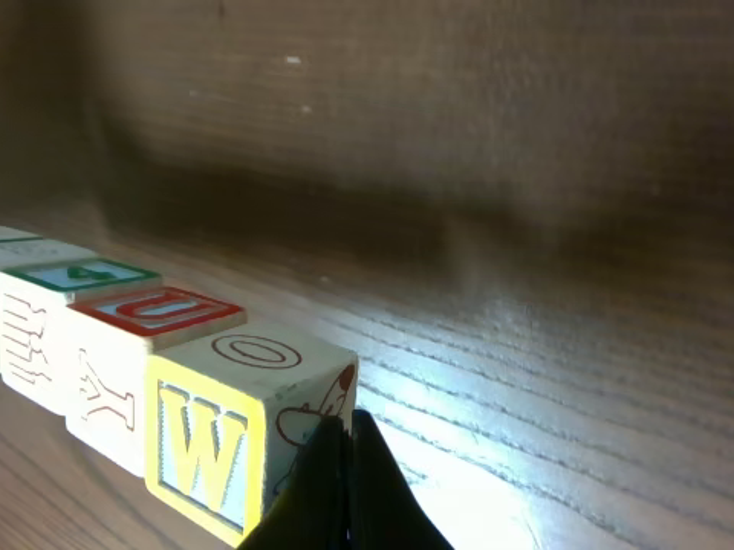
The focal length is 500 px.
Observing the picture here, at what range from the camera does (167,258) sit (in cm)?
19.4

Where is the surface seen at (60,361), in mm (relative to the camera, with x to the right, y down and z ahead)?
(-70, 20, 107)

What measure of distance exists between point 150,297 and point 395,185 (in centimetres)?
8.0

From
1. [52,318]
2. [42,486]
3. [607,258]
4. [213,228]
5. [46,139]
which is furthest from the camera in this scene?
[42,486]

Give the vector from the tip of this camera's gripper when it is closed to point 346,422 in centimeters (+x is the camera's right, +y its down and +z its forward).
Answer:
(0.3, -0.5, 0.6)

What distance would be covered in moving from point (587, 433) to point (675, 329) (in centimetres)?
3.6

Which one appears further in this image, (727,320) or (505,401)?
(505,401)

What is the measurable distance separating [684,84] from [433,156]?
0.211 feet

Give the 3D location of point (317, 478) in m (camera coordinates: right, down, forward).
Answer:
(-0.007, 0.028, 0.068)

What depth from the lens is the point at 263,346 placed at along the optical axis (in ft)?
0.337

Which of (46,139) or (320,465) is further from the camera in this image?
(46,139)

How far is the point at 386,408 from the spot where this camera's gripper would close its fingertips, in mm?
71

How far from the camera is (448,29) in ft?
0.484

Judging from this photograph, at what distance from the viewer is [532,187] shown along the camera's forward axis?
0.142m

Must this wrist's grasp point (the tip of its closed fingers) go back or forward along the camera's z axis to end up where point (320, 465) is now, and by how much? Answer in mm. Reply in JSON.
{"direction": "back", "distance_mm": 23}

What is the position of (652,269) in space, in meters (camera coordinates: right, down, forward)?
(0.074, -0.001, 0.133)

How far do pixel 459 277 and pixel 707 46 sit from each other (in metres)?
0.083

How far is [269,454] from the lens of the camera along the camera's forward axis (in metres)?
0.082

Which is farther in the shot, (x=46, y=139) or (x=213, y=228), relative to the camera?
(x=46, y=139)

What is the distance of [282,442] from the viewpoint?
0.084m

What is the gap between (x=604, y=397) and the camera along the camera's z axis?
0.458 ft

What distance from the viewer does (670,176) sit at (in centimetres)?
13.0

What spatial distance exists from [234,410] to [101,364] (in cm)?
3.7

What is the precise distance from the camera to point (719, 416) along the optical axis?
0.130 metres

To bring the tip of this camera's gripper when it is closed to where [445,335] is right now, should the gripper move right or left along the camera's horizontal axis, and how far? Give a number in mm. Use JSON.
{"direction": "right", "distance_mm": 31}

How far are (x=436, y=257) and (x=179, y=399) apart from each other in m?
0.090

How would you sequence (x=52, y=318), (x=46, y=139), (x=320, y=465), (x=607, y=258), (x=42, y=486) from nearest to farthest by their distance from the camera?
(x=320, y=465) → (x=52, y=318) → (x=607, y=258) → (x=46, y=139) → (x=42, y=486)
